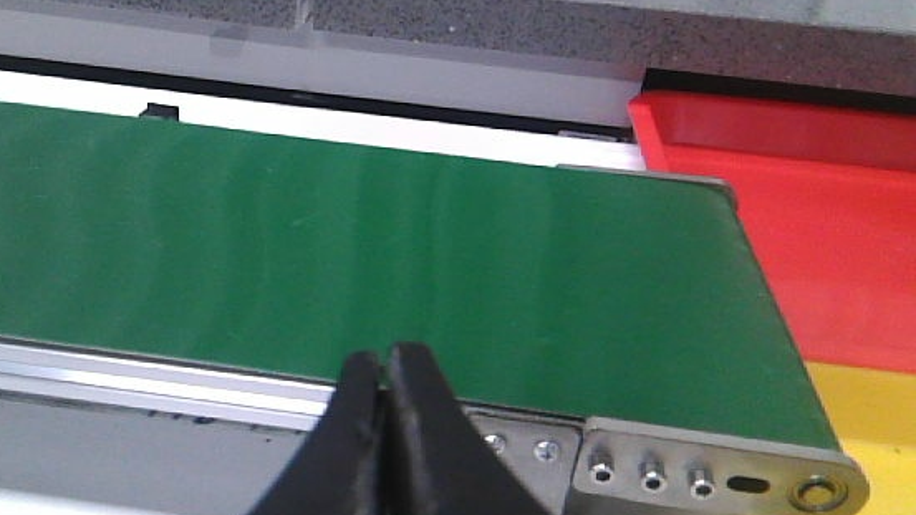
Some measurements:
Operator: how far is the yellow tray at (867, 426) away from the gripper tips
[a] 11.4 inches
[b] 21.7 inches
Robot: a
